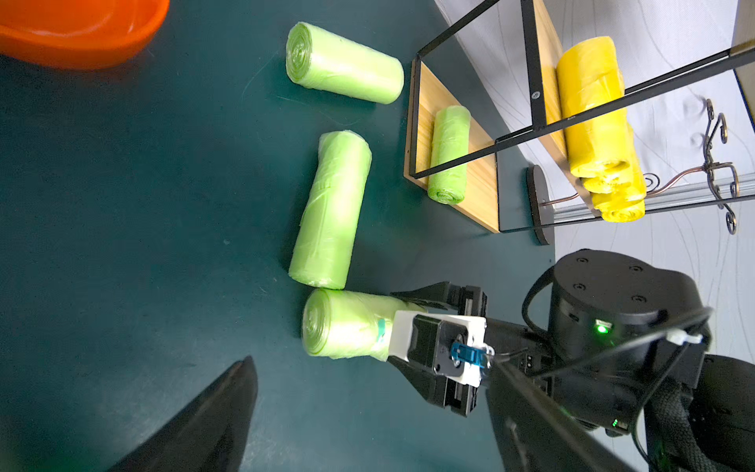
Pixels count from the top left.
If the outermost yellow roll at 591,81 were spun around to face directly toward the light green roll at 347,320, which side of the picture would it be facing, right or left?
left

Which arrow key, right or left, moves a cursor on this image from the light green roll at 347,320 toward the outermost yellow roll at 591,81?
right

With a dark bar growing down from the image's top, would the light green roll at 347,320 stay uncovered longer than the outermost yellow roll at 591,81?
yes

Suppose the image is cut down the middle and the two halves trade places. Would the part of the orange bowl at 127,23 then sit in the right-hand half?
yes

